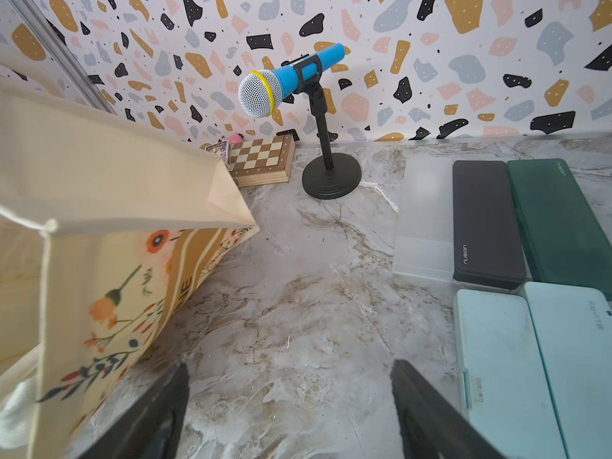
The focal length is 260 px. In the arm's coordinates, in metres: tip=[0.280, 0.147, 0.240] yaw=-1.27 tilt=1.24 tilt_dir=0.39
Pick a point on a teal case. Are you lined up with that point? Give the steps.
Teal case: pixel (503, 388)
Going straight down, the gripper lands at: (349, 449)
Error right in the image ≈ 0.148 m
Error up in the image ≈ 0.037 m
Image right, in the arm's axes = (cos(yaw), sin(yaw)) = (cos(-1.27), sin(-1.27)) = (0.296, -0.955)
Image up, in the arm's axes = (-sin(yaw), cos(yaw)) = (0.955, 0.296)
Move = error right × image right + error up × image up = 0.148 × (0.296, -0.955) + 0.037 × (0.955, 0.296) = (0.079, -0.130) m
New position = tip + move = (0.280, 0.147) + (0.079, -0.130) = (0.359, 0.017) m
Distance to move = √(0.079² + (-0.130)²) = 0.152 m
Lined up (within 0.02 m)? 0.152 ≥ 0.02, so no
